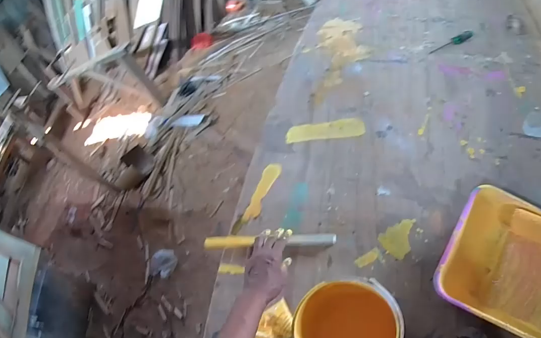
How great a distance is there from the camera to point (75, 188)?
109.94 inches

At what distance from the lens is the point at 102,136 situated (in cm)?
305.2

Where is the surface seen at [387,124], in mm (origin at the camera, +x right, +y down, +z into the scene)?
(323, -132, 828)

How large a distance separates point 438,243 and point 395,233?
0.344 ft

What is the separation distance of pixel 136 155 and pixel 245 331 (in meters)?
2.322

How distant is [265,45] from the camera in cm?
255.3

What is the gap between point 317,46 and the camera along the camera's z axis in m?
1.127

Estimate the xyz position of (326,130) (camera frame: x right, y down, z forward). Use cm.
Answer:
(15.9, -11.1, 88.2)

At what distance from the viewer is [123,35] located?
337.2 cm

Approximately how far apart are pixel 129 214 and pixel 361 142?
6.473 ft

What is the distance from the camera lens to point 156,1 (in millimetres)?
2975

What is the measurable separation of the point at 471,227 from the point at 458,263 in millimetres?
92

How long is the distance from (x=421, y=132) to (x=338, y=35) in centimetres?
57.1

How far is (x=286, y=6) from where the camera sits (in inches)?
113.90

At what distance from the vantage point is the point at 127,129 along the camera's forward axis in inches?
111.04

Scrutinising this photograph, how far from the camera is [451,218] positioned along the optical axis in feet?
2.060

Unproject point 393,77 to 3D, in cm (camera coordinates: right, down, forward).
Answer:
(38.4, -31.3, 93.0)

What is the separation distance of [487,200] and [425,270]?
221 mm
